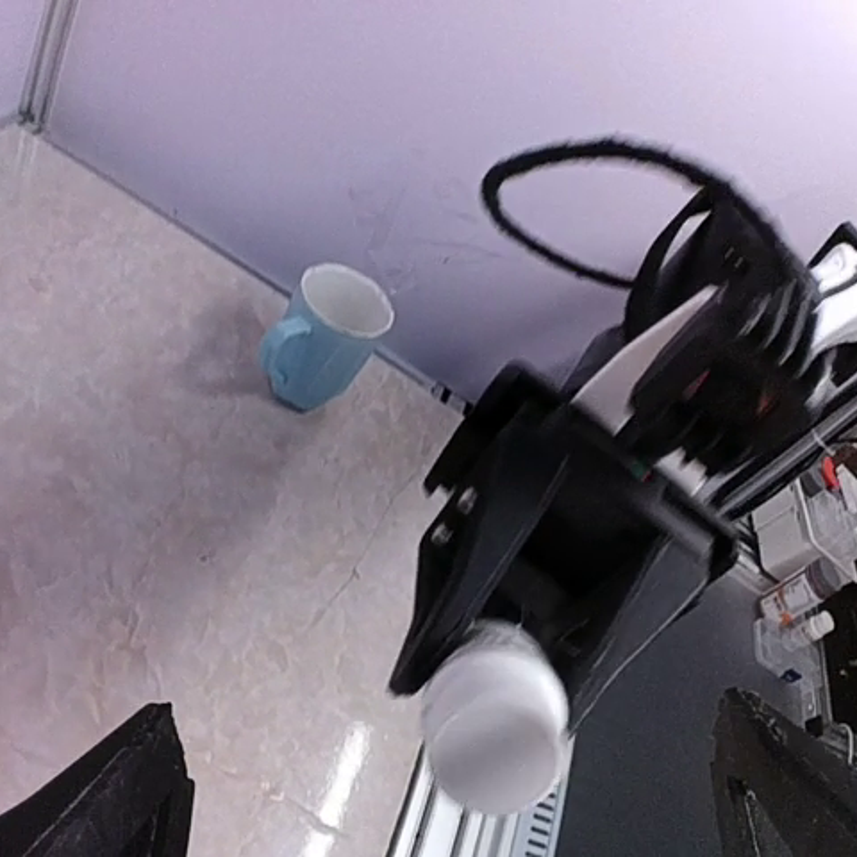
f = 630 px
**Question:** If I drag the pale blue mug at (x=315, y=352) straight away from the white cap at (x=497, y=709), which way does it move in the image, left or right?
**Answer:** Left.

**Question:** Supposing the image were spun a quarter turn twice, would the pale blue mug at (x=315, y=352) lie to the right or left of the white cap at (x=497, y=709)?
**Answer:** Right.

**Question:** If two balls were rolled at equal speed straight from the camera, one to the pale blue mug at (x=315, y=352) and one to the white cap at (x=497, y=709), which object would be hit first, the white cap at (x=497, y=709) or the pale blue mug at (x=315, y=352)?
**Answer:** The white cap.

